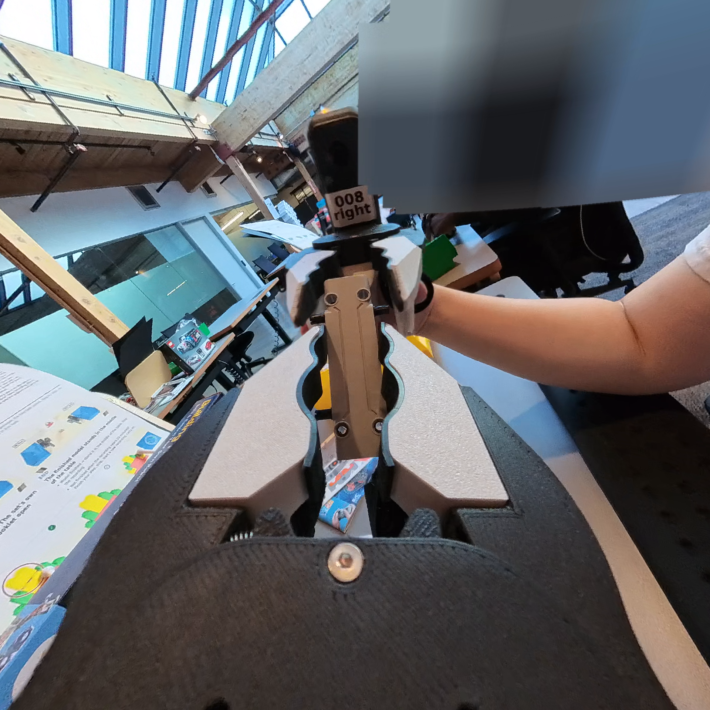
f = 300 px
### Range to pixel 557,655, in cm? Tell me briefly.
Somewhere near 4.1 centimetres.

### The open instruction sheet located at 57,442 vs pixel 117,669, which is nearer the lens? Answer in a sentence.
Pixel 117,669 is closest.

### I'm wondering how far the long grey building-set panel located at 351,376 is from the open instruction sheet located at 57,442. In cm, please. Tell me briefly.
Just about 49.1 centimetres.

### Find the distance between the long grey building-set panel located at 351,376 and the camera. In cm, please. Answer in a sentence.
I'd say 13.7 centimetres.

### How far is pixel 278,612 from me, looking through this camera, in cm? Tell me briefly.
Estimated at 4.5 centimetres.

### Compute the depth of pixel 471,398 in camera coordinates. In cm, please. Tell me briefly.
Around 9.0 centimetres.

